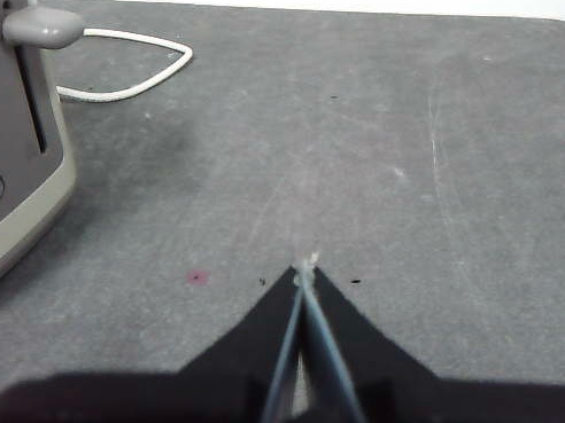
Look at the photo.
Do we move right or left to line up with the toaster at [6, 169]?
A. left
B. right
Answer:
A.
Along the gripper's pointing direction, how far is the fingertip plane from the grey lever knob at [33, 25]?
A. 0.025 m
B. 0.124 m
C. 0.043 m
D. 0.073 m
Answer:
B.
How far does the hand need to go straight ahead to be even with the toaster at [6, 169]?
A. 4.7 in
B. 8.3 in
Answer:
A.
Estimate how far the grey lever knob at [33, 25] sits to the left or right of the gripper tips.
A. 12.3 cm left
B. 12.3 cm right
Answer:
A.
